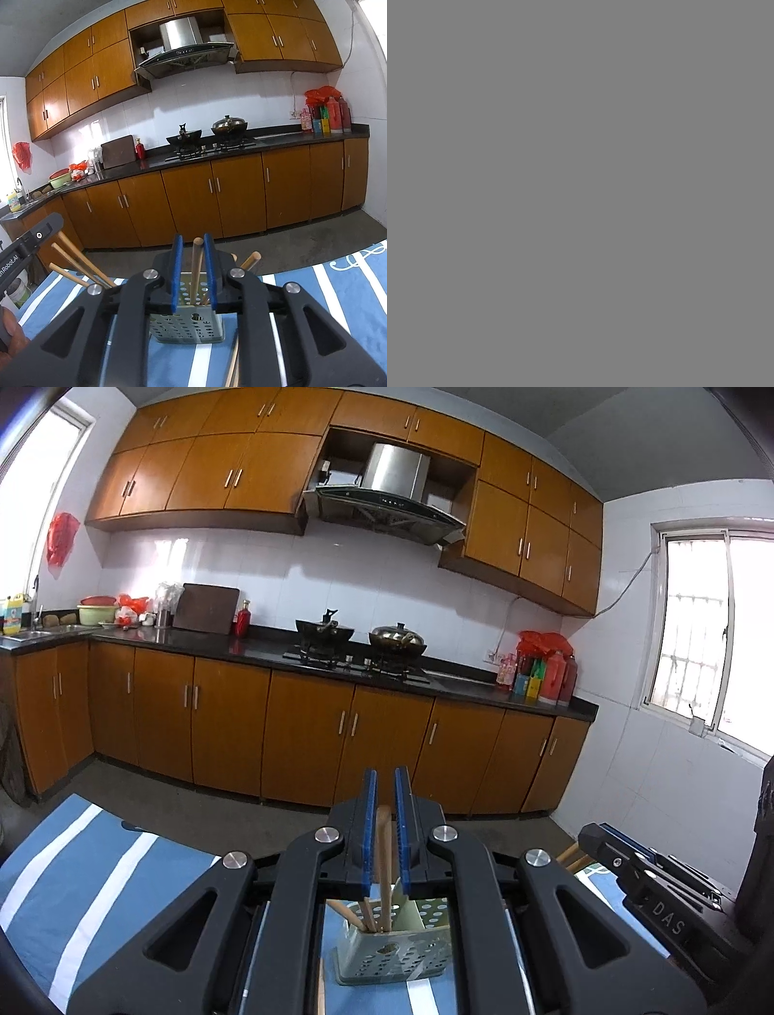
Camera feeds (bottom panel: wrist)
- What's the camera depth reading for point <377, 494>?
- 119.3 cm or so.
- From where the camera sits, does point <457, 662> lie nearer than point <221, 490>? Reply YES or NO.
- NO
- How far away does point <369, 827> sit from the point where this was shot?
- 8.0 cm or so.
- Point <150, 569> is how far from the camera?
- Estimated at 142.8 cm.
